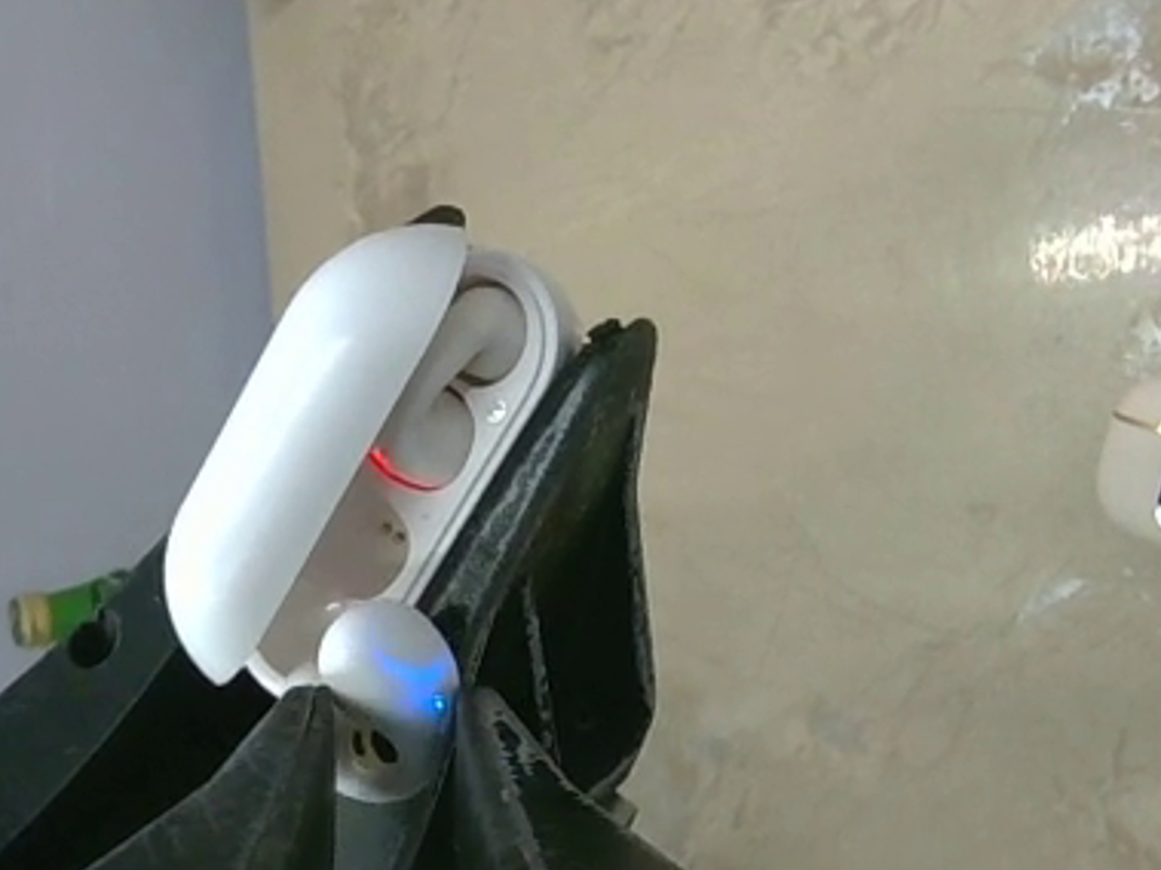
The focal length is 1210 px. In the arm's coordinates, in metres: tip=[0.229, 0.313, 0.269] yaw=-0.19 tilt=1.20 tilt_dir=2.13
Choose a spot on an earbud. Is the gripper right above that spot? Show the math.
Earbud: at (387, 660)
Spot straight below the gripper: right of the image
Error right in the image ≈ 0.000 m
Error up in the image ≈ 0.007 m
Image right, in the arm's axes = (cos(yaw), sin(yaw)) = (cos(-0.19), sin(-0.19)) = (0.982, -0.189)
Image up, in the arm's axes = (-sin(yaw), cos(yaw)) = (0.189, 0.982)
Move = error right · image right + error up · image up = 0.000 · (0.982, -0.189) + 0.007 · (0.189, 0.982) = (0.001, 0.007) m
Goal = tip + move = (0.229, 0.313) + (0.001, 0.007) = (0.230, 0.320) m
Distance to move = √(0.001² + 0.007²) = 0.007 m
Lined up (within 0.02 m)? 0.007 < 0.02, so yes
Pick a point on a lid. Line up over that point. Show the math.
Lid: at (359, 323)
Spot straight below the gripper: right of the image
Error right in the image ≈ 0.001 m
Error up in the image ≈ 0.047 m
Image right, in the arm's axes = (cos(yaw), sin(yaw)) = (cos(-0.19), sin(-0.19)) = (0.982, -0.189)
Image up, in the arm's axes = (-sin(yaw), cos(yaw)) = (0.189, 0.982)
Move = error right · image right + error up · image up = 0.001 · (0.982, -0.189) + 0.047 · (0.189, 0.982) = (0.010, 0.046) m
Goal = tip + move = (0.229, 0.313) + (0.010, 0.046) = (0.239, 0.359) m
Distance to move = √(0.010² + 0.046²) = 0.047 m
Already lined up (within 0.02 m)? 0.047 ≥ 0.02, so no
